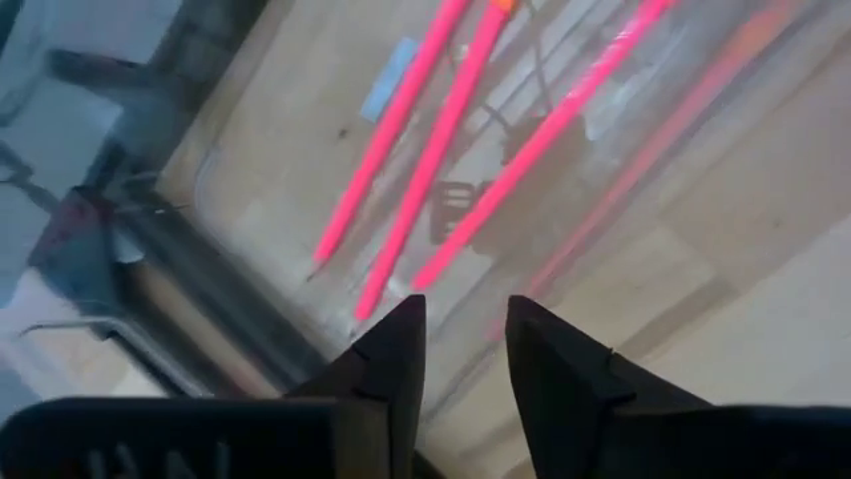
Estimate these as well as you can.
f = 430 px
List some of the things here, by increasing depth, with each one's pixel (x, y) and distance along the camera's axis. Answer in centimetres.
pink pencil: [495, 17], 17.7 cm
pink pencil: [443, 20], 18.2 cm
pink pencil: [537, 149], 18.4 cm
black metal frame: [208, 278], 22.6 cm

